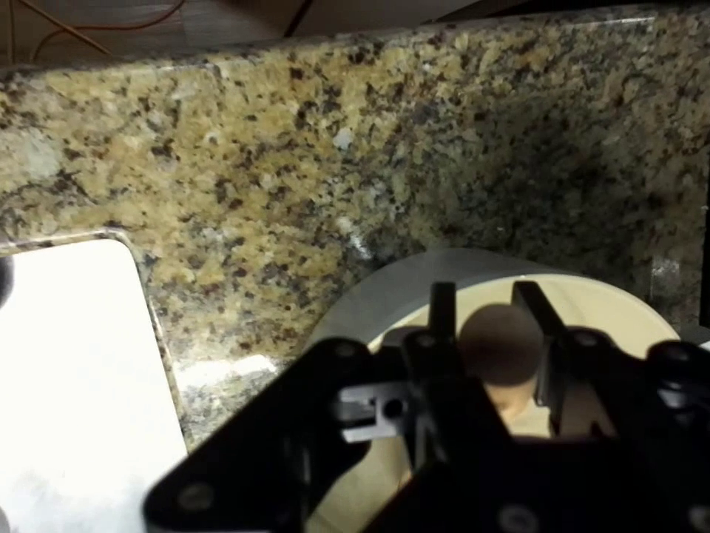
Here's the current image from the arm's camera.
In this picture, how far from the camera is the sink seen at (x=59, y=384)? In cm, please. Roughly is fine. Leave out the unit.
49
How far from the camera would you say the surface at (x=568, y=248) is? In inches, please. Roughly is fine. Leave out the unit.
15
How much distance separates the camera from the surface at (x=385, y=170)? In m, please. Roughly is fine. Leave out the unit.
0.33
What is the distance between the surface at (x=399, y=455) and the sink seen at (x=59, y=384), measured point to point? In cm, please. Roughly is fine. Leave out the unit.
31
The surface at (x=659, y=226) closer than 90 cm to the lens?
Yes
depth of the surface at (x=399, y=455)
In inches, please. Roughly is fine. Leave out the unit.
15
